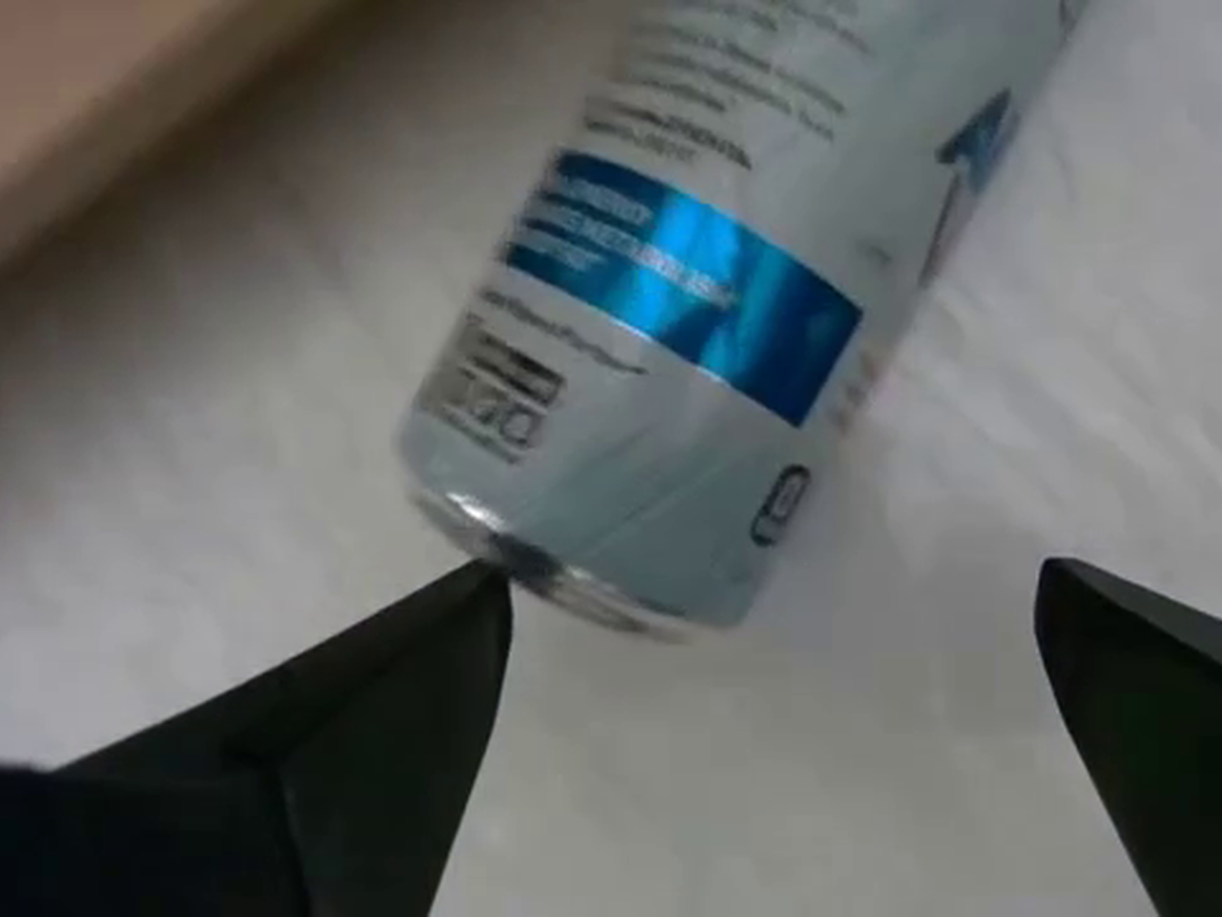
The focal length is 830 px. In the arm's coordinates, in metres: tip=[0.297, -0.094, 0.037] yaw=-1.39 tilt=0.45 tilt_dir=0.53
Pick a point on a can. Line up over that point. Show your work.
Can: pixel (729, 243)
Where the gripper would land: (801, 577)
Gap right in the image ≈ -0.005 m
Gap up in the image ≈ 0.043 m
Image right, in the arm's axes = (cos(yaw), sin(yaw)) = (cos(-1.39), sin(-1.39)) = (0.180, -0.984)
Image up, in the arm's axes = (-sin(yaw), cos(yaw)) = (0.984, 0.180)
Move = gap right × image right + gap up × image up = -0.005 × (0.180, -0.984) + 0.043 × (0.984, 0.180) = (0.041, 0.013) m
Target = tip + move = (0.297, -0.094) + (0.041, 0.013) = (0.338, -0.081) m
Distance to move = √(0.041² + 0.013²) = 0.043 m
Lined up before the move (within 0.02 m)? 0.043 ≥ 0.02, so no
